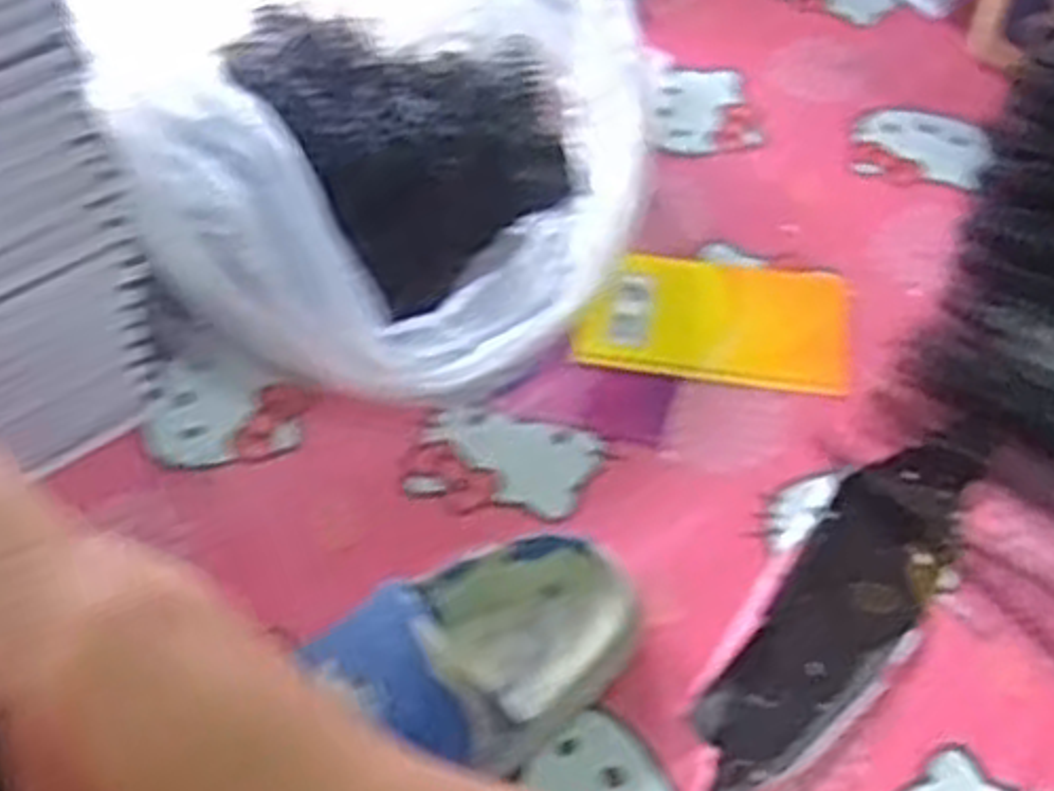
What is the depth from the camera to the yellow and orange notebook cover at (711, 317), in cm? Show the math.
Opposite edges: (580, 320), (850, 352)
Real size across the view ≈ 13.4 cm
Size in the image = sqrt((850 - 580)^2 + (352 - 320)^2) = 272 px
Focal length ≈ 1430 px
Distance from the camera = focal length * real size / size in the image = 1430 * 13.4 / 272 = 70.4 cm
